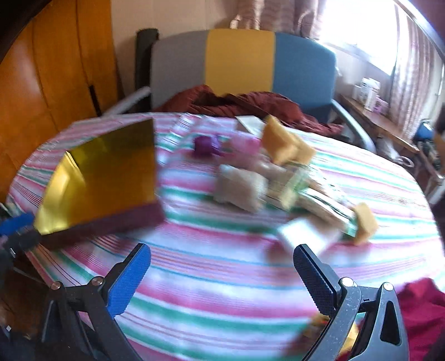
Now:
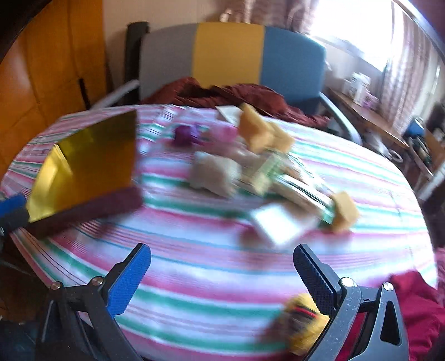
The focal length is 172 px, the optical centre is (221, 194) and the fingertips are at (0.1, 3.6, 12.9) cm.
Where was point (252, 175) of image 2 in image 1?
[279, 190]
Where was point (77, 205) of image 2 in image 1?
[92, 219]
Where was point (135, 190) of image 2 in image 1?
[155, 203]
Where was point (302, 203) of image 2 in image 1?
[326, 217]
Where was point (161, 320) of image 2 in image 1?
[187, 338]
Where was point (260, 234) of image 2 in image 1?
[287, 248]
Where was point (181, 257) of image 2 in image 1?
[207, 274]
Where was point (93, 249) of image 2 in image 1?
[112, 264]
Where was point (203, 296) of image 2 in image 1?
[231, 313]
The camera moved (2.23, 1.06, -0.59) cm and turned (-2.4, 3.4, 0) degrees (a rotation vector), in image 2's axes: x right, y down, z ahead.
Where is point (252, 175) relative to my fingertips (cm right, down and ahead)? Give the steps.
Same point in image 1: (279, 190)
Lens distortion: too large to triangulate
Depth by eye ~ 23.4 cm
Right of the camera = (x - centre x) * depth / focal length = (252 - 221) * 23.4 / 172 = 4.2 cm
Down from the camera = (y - centre y) * depth / focal length = (175 - 194) * 23.4 / 172 = -2.6 cm
From the fingertips = (right, down, depth) - fingertips = (4.2, -2.6, 23.4) - (0.1, 3.6, 12.9) = (4.1, -6.2, 10.5) cm
Between the fingers? no
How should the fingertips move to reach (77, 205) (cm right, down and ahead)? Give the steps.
Same point in image 1: (92, 219)
Lens distortion: too large to triangulate
Depth by eye ~ 17.7 cm
Right of the camera ~ -20.2 cm
Down from the camera ~ 1.6 cm
From the fingertips = (right, down, depth) - fingertips = (-20.2, 1.6, 17.7) - (0.1, 3.6, 12.9) = (-20.3, -2.0, 4.8) cm
Between the fingers? no
